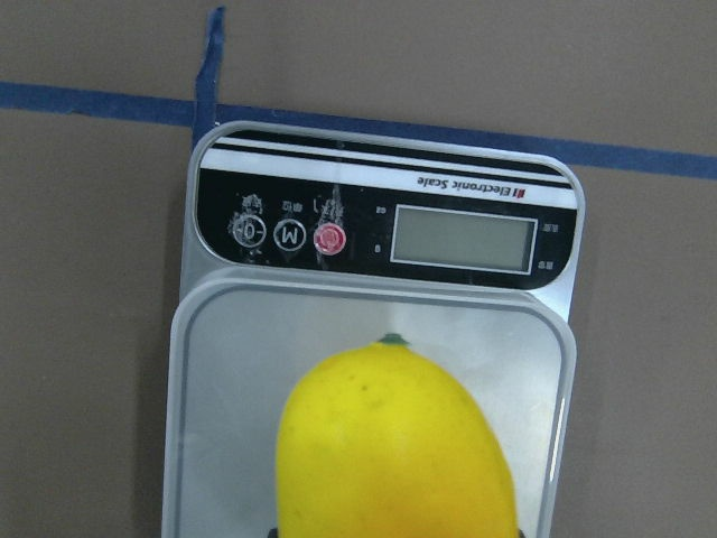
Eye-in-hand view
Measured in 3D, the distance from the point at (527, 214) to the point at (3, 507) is 24 cm.
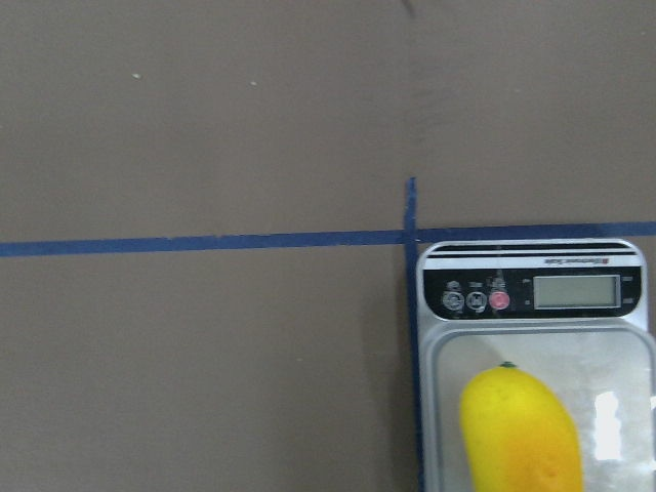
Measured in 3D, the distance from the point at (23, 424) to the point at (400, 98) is 35 cm.
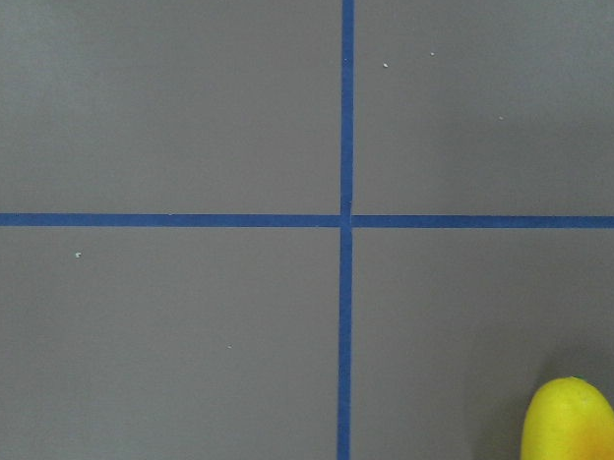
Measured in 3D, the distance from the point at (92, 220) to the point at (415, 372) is 28 cm.
